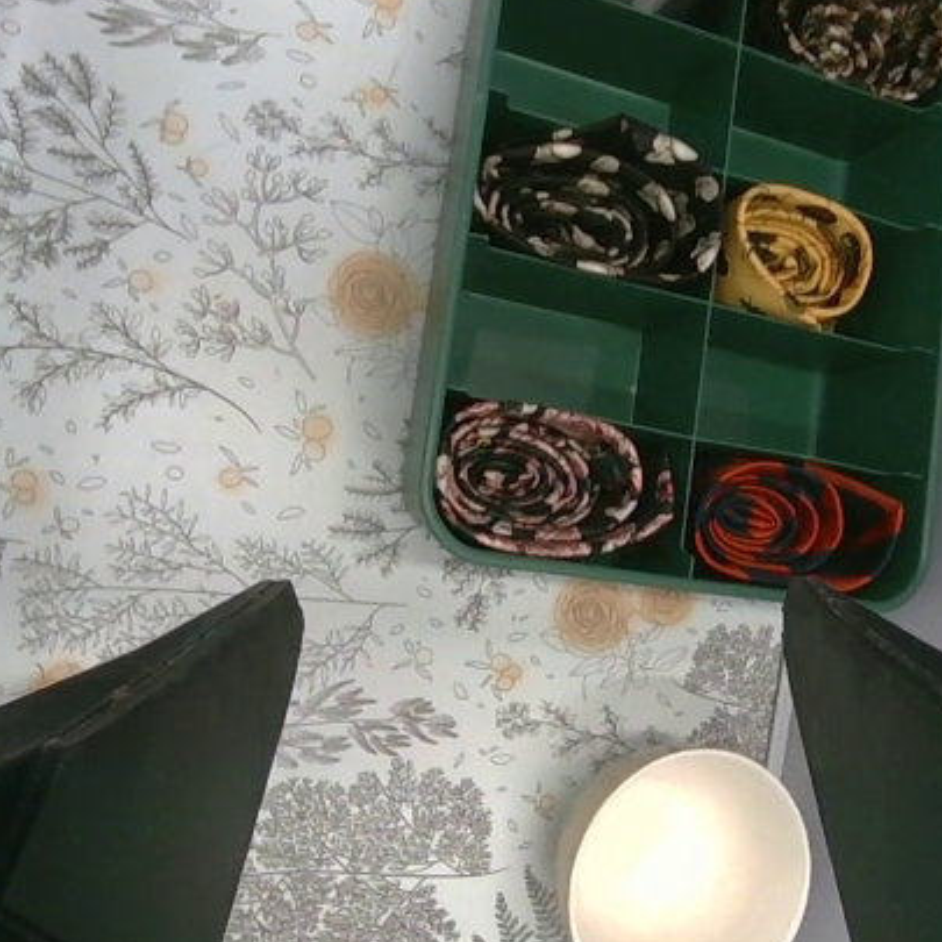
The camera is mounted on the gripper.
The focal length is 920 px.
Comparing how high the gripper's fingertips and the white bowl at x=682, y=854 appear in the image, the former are higher.
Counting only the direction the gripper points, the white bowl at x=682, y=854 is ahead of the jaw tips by 68mm.
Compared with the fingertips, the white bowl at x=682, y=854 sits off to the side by 68mm right.
